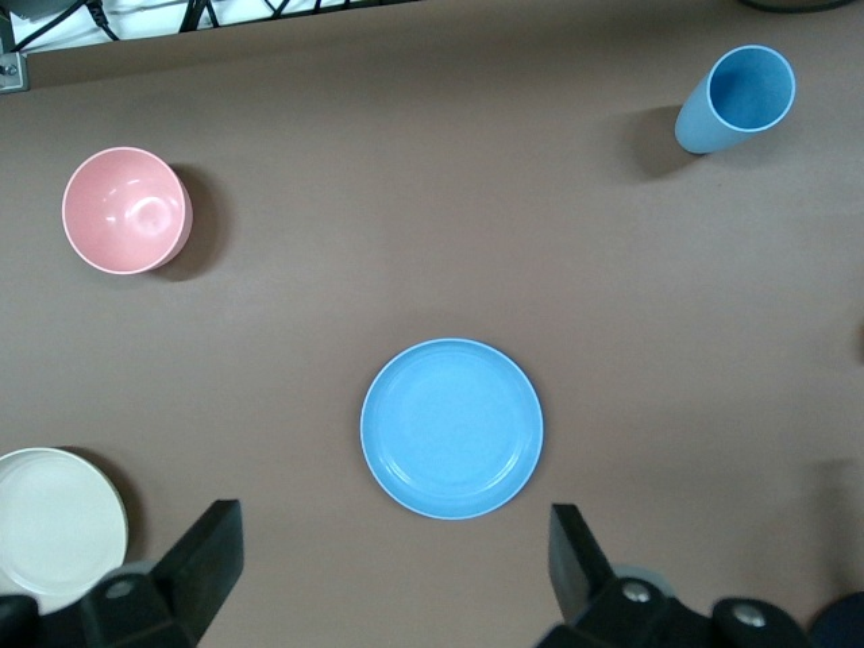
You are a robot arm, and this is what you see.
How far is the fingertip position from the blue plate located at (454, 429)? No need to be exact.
around 0.43 metres

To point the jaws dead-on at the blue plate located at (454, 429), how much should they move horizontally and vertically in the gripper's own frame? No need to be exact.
right: 0.04 metres, down: 0.10 metres

